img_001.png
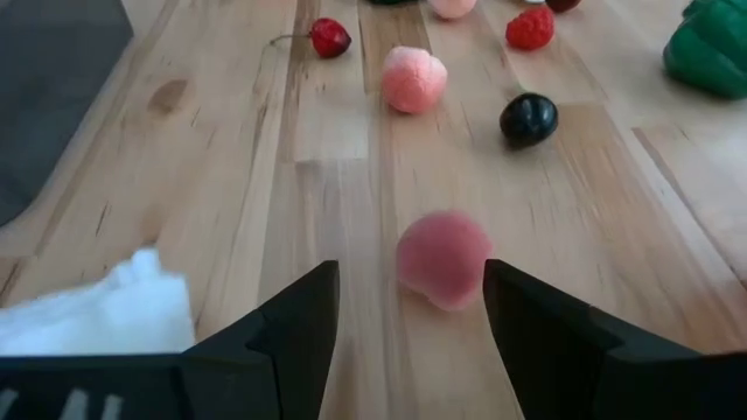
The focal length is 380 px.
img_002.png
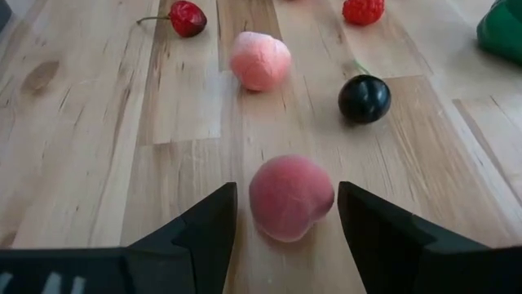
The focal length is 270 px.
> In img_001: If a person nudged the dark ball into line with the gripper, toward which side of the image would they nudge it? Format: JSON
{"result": "left"}
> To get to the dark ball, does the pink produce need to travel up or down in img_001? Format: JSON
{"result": "up"}
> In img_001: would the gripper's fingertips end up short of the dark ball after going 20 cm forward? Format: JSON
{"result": false}
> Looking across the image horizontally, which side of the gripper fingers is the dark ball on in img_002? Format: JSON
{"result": "right"}
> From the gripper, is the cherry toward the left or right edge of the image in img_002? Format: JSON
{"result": "left"}
